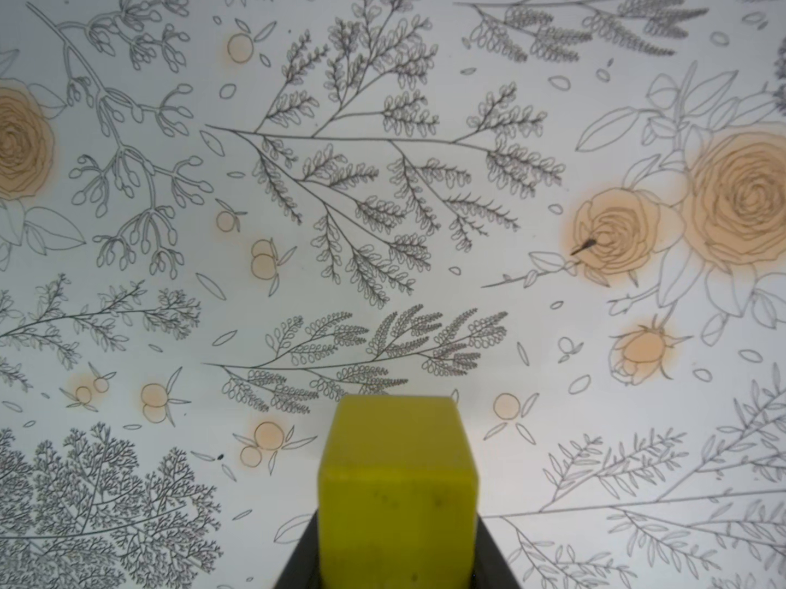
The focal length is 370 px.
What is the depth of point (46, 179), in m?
0.14
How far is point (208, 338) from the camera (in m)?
0.14
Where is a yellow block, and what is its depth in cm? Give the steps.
Position in the image: (396, 474)
Endpoints: (318, 519), (476, 519)
Apparent span = 476 − 318 = 158 px
True span ≈ 3.0 cm
Distance from the camera = focal length × true span / apparent span = 370 × 3.0 / 158 = 7.0 cm
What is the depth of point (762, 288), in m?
0.12
